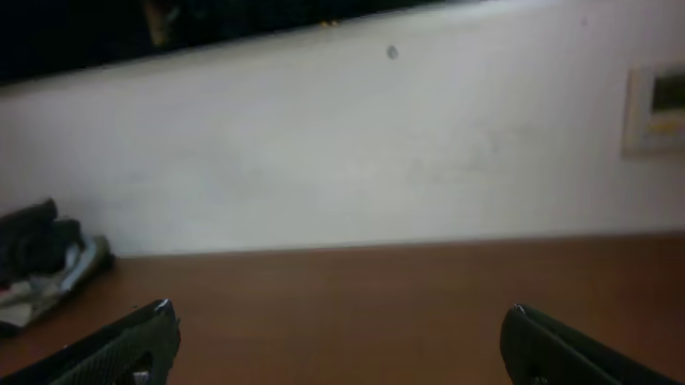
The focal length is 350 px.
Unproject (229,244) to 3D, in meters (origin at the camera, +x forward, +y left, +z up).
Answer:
(0.713, 0.226, -0.109)

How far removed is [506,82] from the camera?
537mm

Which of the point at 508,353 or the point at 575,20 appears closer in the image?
the point at 508,353

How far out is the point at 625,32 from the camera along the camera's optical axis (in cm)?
49.1

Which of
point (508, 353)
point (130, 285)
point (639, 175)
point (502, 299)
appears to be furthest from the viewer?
point (130, 285)

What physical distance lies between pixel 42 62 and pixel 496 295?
2.955 feet

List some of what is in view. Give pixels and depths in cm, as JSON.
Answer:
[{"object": "white wall", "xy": [353, 150], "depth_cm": 61.0}]

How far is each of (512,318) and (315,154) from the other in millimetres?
550

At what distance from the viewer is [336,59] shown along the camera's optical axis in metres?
0.565

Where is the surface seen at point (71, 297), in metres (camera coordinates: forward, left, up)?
(0.604, 0.472, -0.188)

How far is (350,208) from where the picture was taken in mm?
646

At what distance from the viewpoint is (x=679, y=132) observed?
0.520 meters

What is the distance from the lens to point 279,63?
58.2 cm

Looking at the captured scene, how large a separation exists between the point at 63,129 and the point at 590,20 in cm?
94.6

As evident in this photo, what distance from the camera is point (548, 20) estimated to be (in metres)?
0.501

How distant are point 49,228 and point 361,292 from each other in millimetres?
587

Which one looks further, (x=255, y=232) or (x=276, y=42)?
(x=255, y=232)

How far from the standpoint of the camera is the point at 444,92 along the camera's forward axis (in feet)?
1.822
